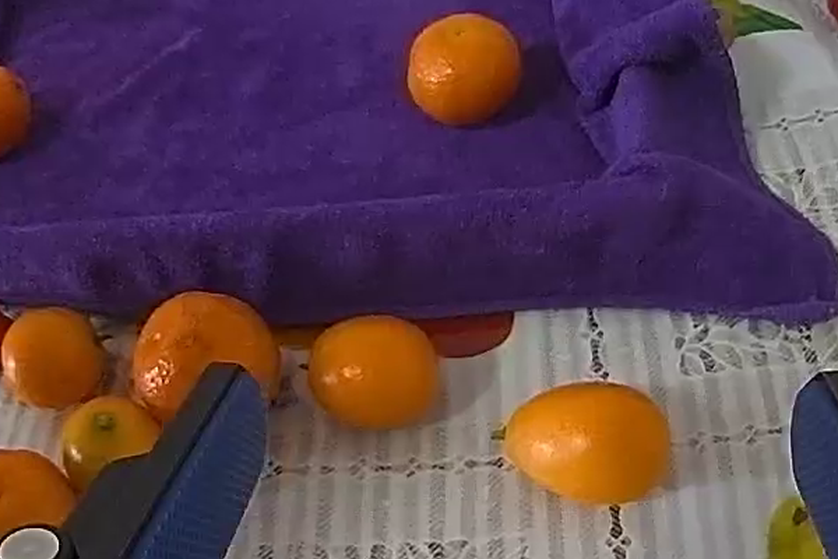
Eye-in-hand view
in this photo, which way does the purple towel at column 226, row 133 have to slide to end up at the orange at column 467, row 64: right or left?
Right
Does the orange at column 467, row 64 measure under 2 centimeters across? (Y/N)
N
